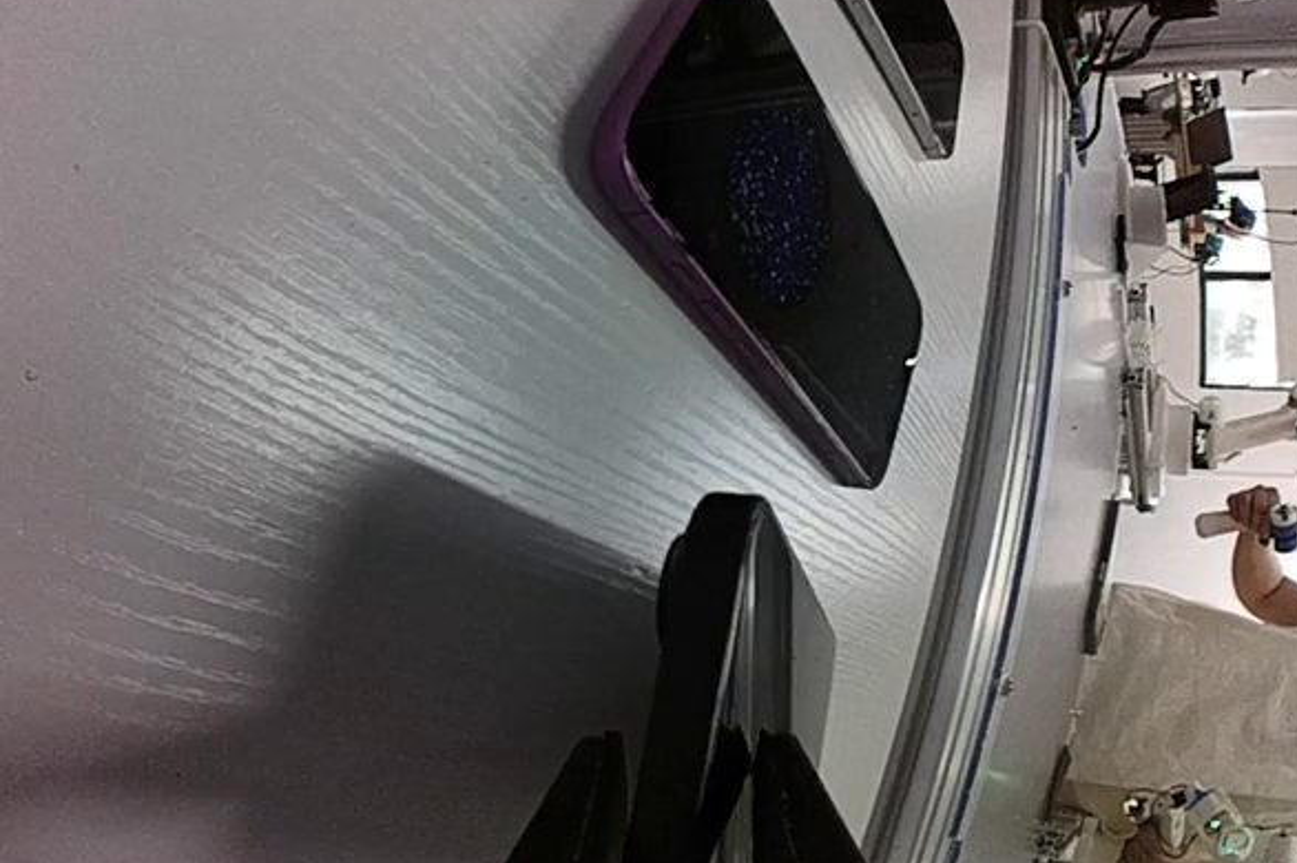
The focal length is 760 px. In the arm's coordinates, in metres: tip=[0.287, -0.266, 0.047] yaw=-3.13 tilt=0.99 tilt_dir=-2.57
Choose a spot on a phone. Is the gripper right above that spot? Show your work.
Phone: at (740, 200)
Going straight down, the gripper lands at: (487, 690)
Offset right in the image ≈ 0.056 m
Offset up in the image ≈ 0.092 m
Image right, in the arm's axes = (cos(yaw), sin(yaw)) = (cos(-3.13), sin(-3.13)) = (-1.000, -0.012)
Image up, in the arm's axes = (-sin(yaw), cos(yaw)) = (0.012, -1.000)
Move = offset right × image right + offset up × image up = 0.056 × (-1.000, -0.012) + 0.092 × (0.012, -1.000) = (-0.055, -0.093) m
Goal = tip + move = (0.287, -0.266) + (-0.055, -0.093) = (0.232, -0.359) m
Distance to move = √((-0.055)² + (-0.093)²) = 0.108 m
Lined up (within 0.02 m)? 0.108 ≥ 0.02, so no
